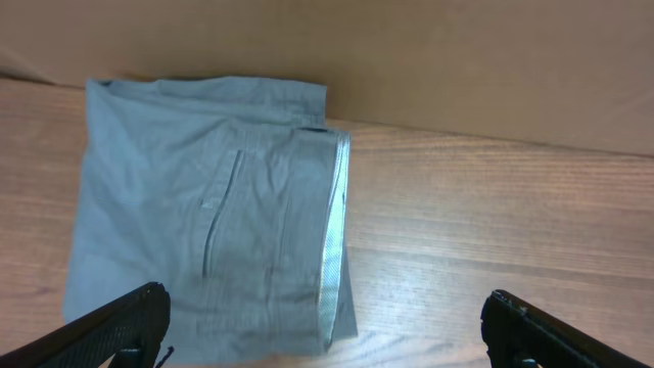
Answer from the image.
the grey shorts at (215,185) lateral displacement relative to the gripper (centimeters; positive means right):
-11.2
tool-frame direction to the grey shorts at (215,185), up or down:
down
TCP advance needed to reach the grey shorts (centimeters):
22.3
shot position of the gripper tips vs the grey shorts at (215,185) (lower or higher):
lower
